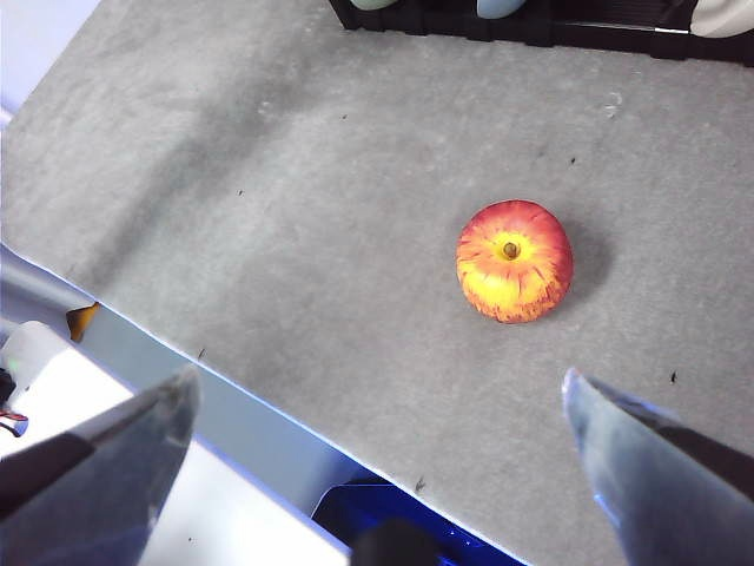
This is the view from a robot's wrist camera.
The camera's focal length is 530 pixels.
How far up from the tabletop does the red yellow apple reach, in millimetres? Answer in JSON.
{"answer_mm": 65}
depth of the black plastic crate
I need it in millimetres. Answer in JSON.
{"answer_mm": 374}
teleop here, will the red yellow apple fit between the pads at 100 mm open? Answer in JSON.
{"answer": true}
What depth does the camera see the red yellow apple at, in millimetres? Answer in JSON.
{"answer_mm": 302}
